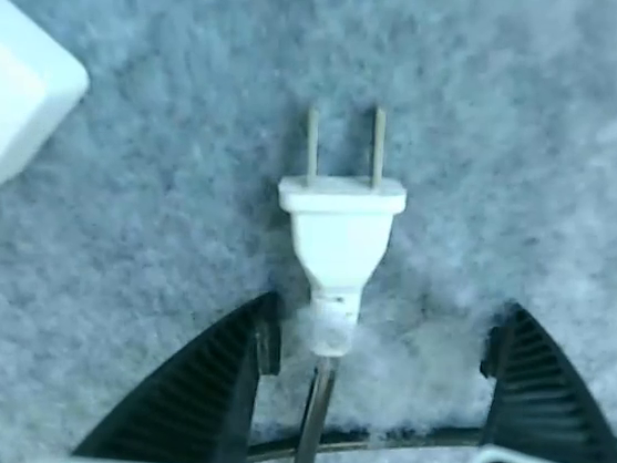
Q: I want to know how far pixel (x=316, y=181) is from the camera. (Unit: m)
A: The depth is 0.096 meters.
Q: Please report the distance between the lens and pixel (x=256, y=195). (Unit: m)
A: 0.103 meters.
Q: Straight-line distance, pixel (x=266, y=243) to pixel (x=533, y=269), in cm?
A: Just about 5.9 centimeters.
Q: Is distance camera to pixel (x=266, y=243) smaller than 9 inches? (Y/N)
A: Y.
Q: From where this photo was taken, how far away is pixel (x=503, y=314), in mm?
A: Depth: 115 millimeters.
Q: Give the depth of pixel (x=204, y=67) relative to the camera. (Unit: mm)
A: 93 millimeters or so.
